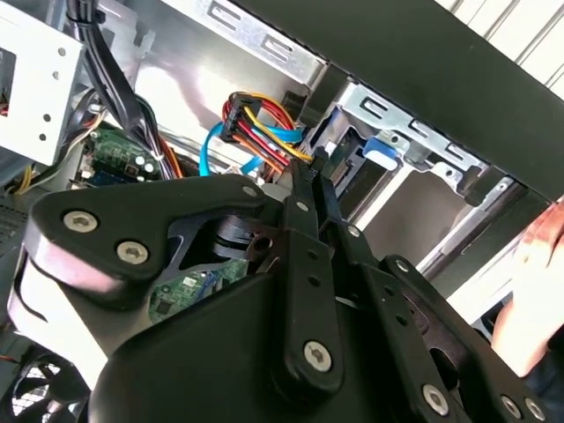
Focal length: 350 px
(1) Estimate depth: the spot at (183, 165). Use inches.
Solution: 11.4 inches.
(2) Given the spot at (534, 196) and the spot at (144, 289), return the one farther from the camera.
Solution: The spot at (534, 196), by depth.
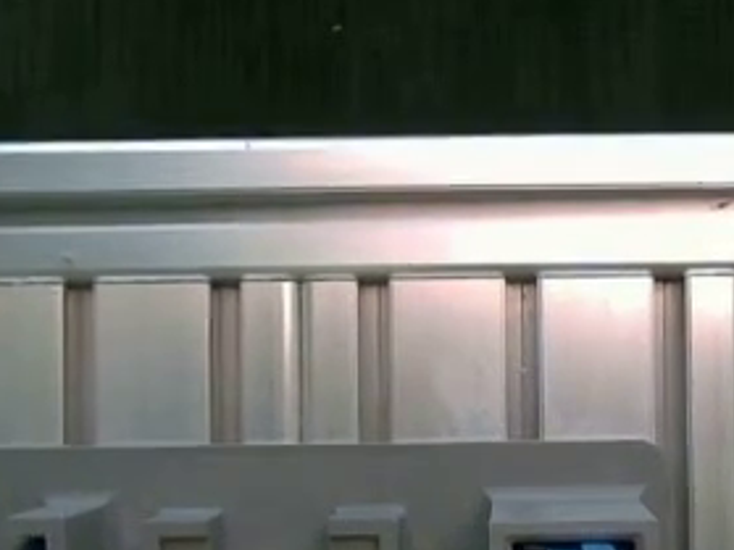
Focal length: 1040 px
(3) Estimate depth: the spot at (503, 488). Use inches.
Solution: 10.5 inches.
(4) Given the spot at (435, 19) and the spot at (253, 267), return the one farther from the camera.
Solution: The spot at (435, 19), by depth.
